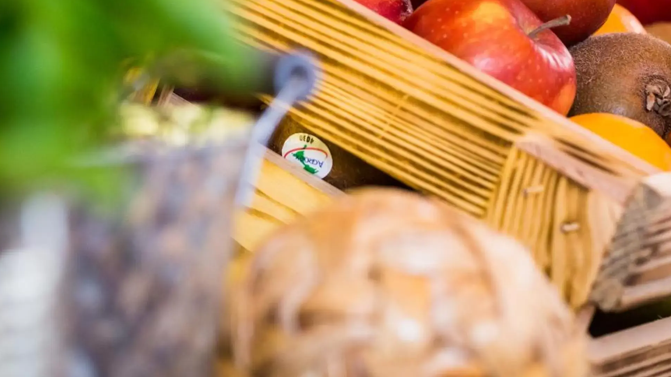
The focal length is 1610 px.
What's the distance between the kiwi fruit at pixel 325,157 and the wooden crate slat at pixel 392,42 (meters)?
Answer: Estimated: 0.076 meters.
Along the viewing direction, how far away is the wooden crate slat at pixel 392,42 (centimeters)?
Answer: It's roughly 63.1 centimeters from the lens.
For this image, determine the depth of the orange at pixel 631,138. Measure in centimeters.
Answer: Its depth is about 64.7 centimeters.
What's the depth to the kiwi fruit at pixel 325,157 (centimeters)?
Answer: Depth: 68.1 centimeters.
